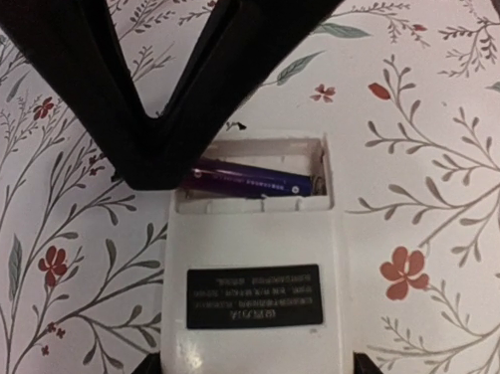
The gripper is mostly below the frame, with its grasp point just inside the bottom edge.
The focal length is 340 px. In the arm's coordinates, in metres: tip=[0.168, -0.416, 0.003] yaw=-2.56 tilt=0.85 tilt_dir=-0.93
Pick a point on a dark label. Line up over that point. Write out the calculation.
Dark label: pixel (261, 297)
Where the gripper would land: (256, 371)
Offset right in the picture ≈ 0.003 m
Offset up in the picture ≈ 0.022 m
Picture right, in the arm's axes = (cos(yaw), sin(yaw)) = (cos(-2.56), sin(-2.56)) = (-0.836, -0.549)
Picture up, in the arm's axes = (-sin(yaw), cos(yaw)) = (0.549, -0.836)
Move = offset right × picture right + offset up × picture up = 0.003 × (-0.836, -0.549) + 0.022 × (0.549, -0.836) = (0.010, -0.020) m
Target = tip + move = (0.168, -0.416) + (0.010, -0.020) = (0.178, -0.436) m
Length of the move = √(0.010² + (-0.020)²) = 0.022 m
Lined up to begin with (within 0.02 m)? 0.022 ≥ 0.02, so no
